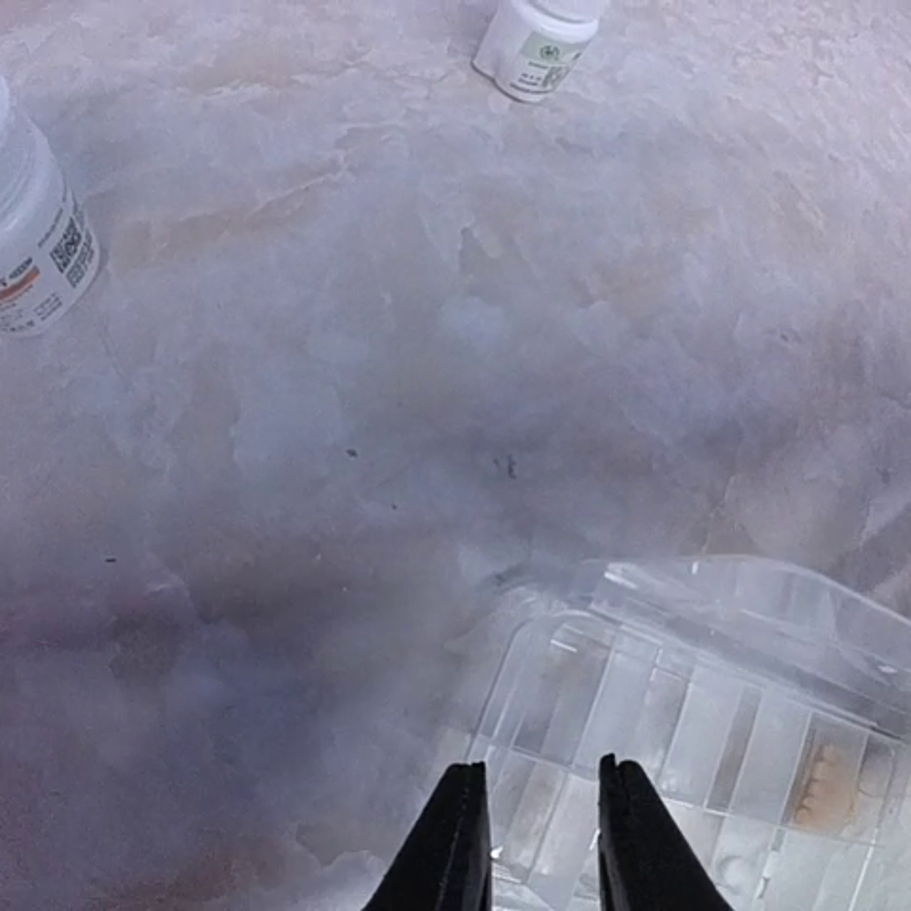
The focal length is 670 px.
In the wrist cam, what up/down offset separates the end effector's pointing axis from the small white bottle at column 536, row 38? up: 120 mm
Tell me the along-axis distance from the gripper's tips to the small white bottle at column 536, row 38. 134 mm
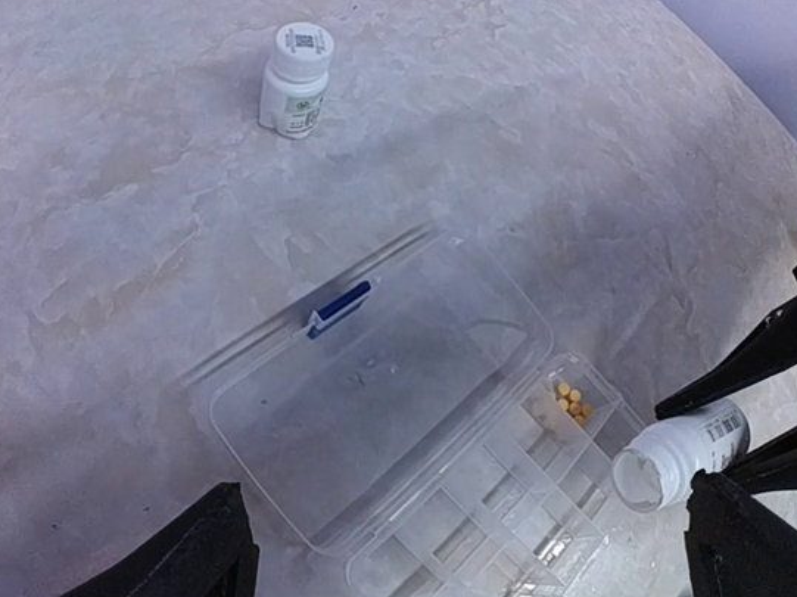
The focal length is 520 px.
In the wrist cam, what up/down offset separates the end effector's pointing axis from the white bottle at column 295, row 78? up: 65 mm
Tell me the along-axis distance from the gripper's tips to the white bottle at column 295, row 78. 150 mm
